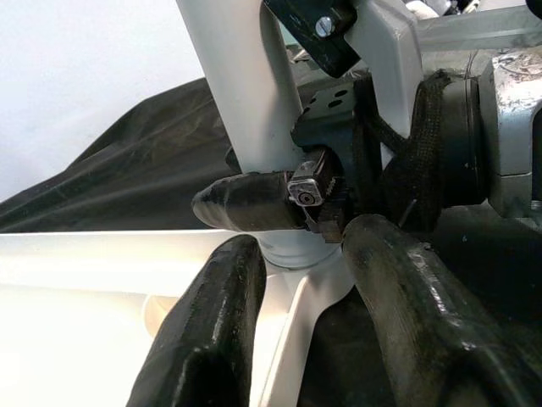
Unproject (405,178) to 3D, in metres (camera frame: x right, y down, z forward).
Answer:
(0.046, -0.009, 0.120)

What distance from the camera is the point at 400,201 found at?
0.124 meters

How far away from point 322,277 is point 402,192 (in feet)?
0.263

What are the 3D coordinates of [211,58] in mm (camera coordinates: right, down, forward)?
(-26, -59, 141)

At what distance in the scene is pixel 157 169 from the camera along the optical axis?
0.391 meters

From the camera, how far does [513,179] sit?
0.111 meters

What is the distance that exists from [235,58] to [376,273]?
10.1 centimetres

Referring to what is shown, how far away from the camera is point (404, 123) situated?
0.115 metres

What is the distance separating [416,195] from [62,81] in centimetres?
57.5

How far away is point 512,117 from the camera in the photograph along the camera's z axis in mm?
105

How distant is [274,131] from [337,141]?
3.3 cm

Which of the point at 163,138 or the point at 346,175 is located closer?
the point at 346,175

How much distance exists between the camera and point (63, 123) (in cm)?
53.3

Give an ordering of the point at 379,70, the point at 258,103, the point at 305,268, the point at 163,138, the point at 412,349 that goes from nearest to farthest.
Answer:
1. the point at 412,349
2. the point at 379,70
3. the point at 258,103
4. the point at 305,268
5. the point at 163,138

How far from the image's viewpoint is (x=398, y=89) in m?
0.111

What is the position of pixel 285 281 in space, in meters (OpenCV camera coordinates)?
(0.006, 0.042, 0.186)

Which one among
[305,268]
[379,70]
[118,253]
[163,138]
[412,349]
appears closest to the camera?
[412,349]

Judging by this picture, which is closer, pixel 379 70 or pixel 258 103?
pixel 379 70

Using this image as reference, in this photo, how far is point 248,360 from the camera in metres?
0.071

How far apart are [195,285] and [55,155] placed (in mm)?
570

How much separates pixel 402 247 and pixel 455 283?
1.3 cm

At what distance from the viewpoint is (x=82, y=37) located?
52.8cm

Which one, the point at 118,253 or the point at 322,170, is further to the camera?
the point at 118,253
